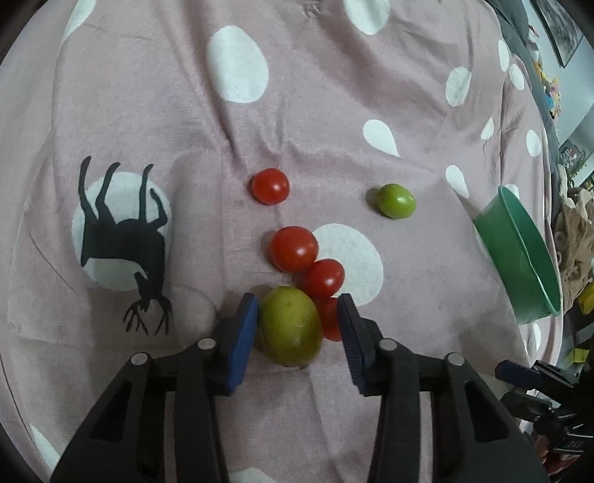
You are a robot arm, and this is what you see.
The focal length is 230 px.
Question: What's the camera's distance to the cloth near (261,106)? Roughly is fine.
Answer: 6 in

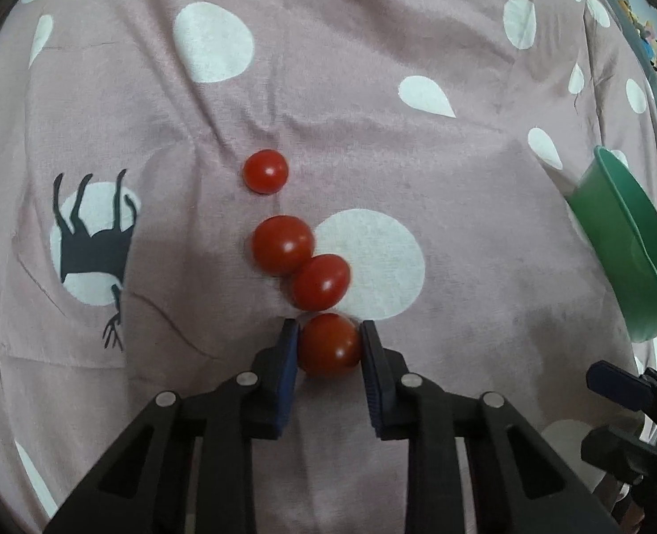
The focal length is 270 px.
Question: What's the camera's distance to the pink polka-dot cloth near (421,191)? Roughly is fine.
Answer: 7 in

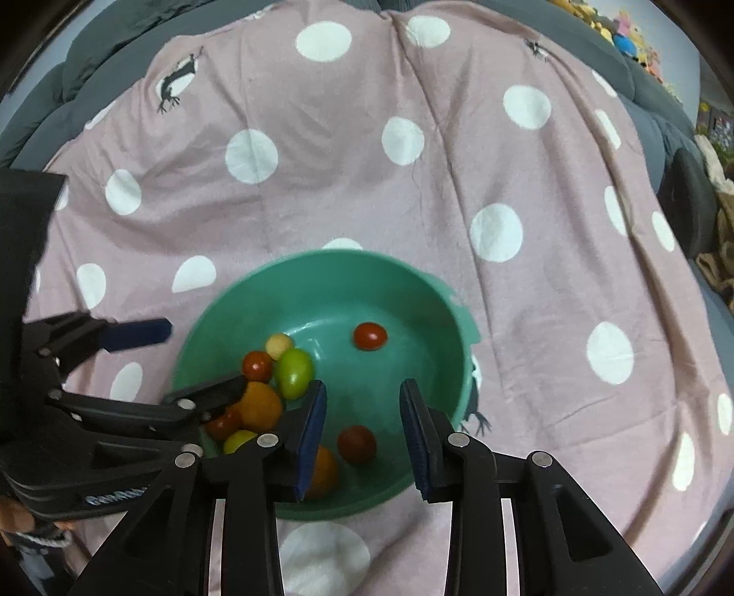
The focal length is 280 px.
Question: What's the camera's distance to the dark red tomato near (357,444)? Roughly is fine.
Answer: 7 in

